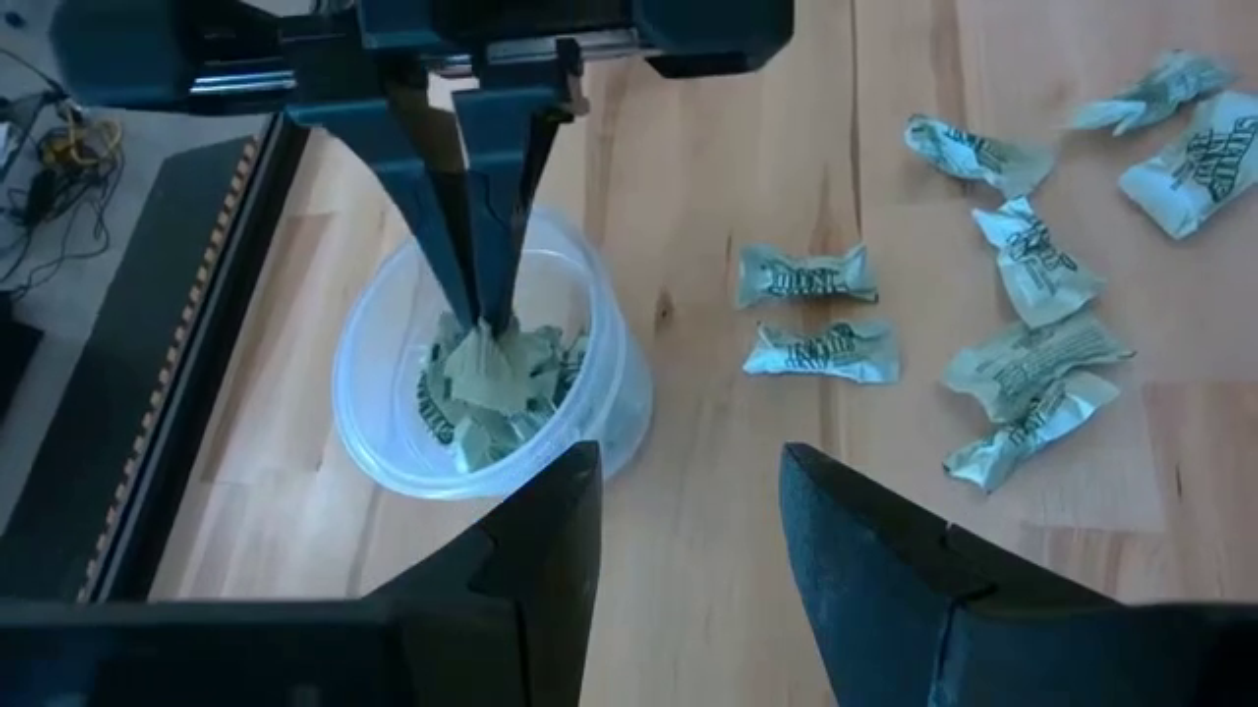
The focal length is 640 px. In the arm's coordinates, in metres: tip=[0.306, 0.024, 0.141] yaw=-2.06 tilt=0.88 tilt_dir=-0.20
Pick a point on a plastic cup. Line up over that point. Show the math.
Plastic cup: at (561, 252)
Spot straight below the gripper: (793, 585)
Error right in the picture ~ -0.059 m
Error up in the picture ~ 0.105 m
Picture right, in the arm's axes = (cos(yaw), sin(yaw)) = (cos(-2.06), sin(-2.06)) = (-0.470, -0.883)
Picture up, in the arm's axes = (-sin(yaw), cos(yaw)) = (0.883, -0.470)
Move = error right * picture right + error up * picture up = -0.059 * (-0.470, -0.883) + 0.105 * (0.883, -0.470) = (0.120, 0.003) m
New position = tip + move = (0.306, 0.024) + (0.120, 0.003) = (0.426, 0.027) m
Distance to move = sqrt(0.120**2 + 0.003**2) = 0.120 m
Lined up already (within 0.02 m)? 0.120 >= 0.02, so no
